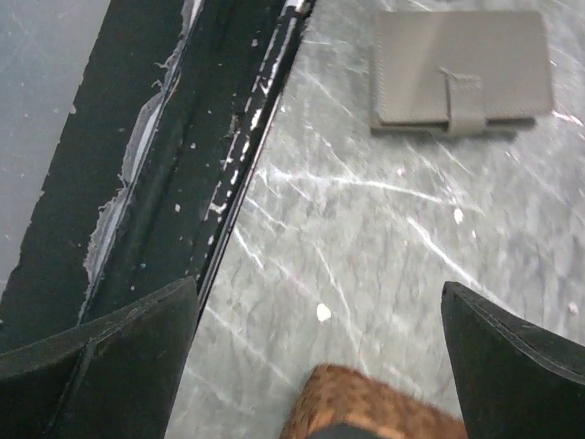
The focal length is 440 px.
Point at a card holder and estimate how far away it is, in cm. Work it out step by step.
Pixel: (458, 69)
Opposite edges: (371, 73), (550, 73)
Apparent size = 550 − 371 = 179 px
Physical size ≈ 10.8 cm
Depth = focal length × physical size ÷ apparent size = 440 × 10.8 ÷ 179 = 26.5 cm
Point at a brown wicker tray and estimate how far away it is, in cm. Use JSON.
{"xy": [347, 399], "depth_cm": 21.9}
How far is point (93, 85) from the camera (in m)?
0.277
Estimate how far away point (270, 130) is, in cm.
28.1
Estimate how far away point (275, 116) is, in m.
0.281
